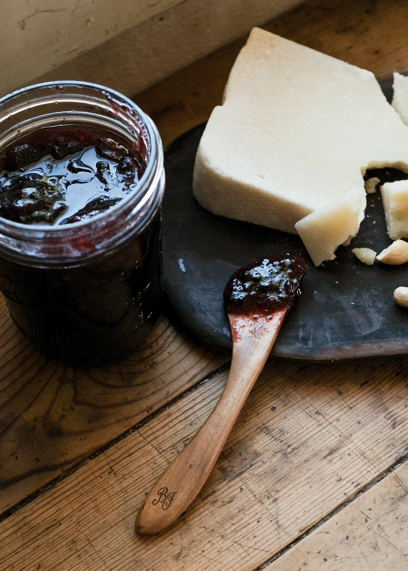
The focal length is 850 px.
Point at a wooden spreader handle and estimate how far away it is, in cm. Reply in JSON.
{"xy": [212, 429], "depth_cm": 36.4}
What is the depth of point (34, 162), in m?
0.355
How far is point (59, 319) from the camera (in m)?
0.356
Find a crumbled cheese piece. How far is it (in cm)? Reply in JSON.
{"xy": [330, 227], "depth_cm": 40.5}
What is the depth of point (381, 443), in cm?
37.4
